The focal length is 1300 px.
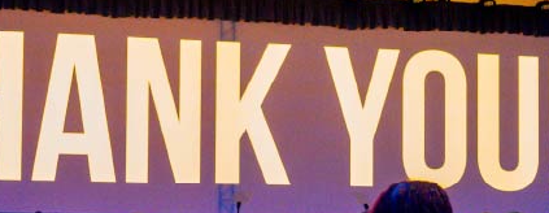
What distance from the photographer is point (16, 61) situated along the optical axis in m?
12.8

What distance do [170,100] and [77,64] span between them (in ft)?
3.32

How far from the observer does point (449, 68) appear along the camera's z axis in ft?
45.9

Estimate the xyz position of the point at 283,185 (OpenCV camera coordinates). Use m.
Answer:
(0.09, 0.80, 13.38)

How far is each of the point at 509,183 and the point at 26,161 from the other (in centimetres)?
508

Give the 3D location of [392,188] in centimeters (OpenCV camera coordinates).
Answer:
(25, 18, 283)

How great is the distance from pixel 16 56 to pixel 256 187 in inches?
109

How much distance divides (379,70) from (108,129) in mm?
2932

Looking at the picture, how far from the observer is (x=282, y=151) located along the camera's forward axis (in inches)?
529

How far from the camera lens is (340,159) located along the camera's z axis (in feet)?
44.6

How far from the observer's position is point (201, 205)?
43.2 ft

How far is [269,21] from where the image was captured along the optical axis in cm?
1339

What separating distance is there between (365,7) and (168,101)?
2.31 m

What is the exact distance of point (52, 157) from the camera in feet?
42.1

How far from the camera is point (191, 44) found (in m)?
13.3

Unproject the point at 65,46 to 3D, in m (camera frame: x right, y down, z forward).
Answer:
(-2.09, -0.60, 12.94)

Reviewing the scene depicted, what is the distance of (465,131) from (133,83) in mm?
3595

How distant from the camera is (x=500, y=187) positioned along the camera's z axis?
13982 mm
